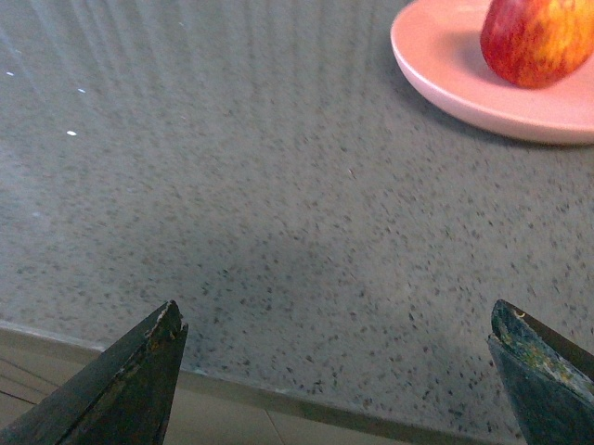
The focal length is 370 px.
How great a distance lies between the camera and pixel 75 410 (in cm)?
6.3

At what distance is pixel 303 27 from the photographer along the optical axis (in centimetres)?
35.1

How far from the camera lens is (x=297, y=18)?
366 mm

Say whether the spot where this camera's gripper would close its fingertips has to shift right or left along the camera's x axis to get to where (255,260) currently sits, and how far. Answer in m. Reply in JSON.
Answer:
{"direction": "left", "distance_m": 0.029}

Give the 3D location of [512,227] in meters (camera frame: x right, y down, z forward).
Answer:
(0.109, 0.000, 0.186)

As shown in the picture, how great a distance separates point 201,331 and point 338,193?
10.2 cm

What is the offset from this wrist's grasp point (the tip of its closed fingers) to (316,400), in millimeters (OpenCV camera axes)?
(-2, 44, 38)

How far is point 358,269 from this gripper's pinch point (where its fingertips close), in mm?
76

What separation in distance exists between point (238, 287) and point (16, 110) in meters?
0.24

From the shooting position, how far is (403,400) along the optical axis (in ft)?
0.45

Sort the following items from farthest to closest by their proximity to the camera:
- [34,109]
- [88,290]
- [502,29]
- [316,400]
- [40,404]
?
[34,109] → [502,29] → [88,290] → [316,400] → [40,404]

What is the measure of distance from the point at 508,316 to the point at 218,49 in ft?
1.06

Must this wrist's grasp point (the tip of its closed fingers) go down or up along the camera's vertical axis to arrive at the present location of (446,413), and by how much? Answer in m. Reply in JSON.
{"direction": "down", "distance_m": 0.047}

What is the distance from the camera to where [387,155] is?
0.738ft

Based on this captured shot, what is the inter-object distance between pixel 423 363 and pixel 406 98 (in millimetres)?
189

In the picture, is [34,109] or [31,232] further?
[34,109]

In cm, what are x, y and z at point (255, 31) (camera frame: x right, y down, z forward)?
(-3.9, -18.7, 35.0)

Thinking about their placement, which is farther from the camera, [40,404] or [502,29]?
[502,29]

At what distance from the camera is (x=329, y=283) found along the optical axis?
6.73 inches

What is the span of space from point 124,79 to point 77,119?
59 millimetres

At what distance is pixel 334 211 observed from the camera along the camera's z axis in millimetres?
198

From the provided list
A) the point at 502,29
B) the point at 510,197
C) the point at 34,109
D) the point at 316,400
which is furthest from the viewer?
the point at 34,109

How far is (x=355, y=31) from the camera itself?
0.34m

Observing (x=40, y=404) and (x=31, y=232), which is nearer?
(x=40, y=404)

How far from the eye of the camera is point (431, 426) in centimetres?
13.2

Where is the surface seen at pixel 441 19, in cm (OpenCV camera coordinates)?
(12.2, -17.5, 31.0)

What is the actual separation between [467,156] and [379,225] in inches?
3.14
